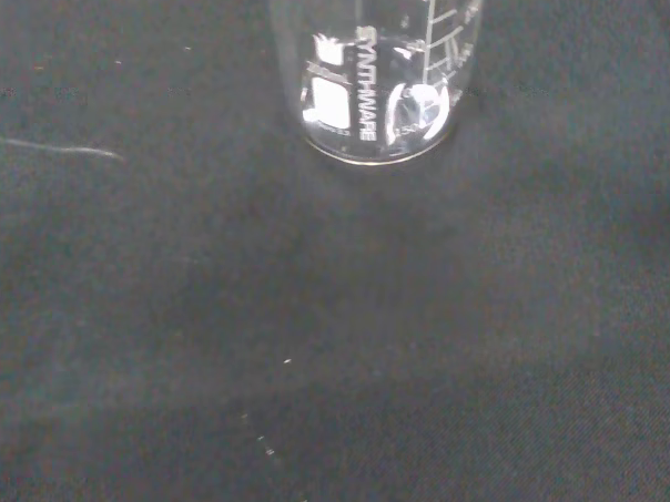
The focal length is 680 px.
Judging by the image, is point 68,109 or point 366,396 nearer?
point 366,396

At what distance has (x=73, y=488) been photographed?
0.189 m

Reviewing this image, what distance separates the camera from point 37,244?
0.746ft

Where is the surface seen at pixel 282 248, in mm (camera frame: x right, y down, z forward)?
(-17, -1, 220)

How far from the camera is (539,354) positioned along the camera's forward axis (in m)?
0.197

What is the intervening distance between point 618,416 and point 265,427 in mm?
97

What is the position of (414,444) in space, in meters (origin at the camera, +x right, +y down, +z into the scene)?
(0.022, 0.054, 0.187)

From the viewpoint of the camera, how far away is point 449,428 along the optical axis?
189 mm

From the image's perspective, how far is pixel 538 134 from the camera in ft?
0.768

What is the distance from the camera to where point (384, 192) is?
0.228 metres

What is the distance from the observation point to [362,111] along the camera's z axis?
0.718 feet

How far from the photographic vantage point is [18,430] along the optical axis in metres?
0.197

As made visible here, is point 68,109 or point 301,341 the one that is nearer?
point 301,341

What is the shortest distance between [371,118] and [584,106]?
0.078 meters

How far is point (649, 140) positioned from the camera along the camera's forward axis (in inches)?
9.04

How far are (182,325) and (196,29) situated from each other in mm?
127

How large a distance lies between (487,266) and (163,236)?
0.347 ft

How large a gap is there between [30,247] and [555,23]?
20.5 cm

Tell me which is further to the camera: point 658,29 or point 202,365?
point 658,29

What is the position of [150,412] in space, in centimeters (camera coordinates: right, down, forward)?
(-5.3, 4.7, 19.7)

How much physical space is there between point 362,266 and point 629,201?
89 millimetres
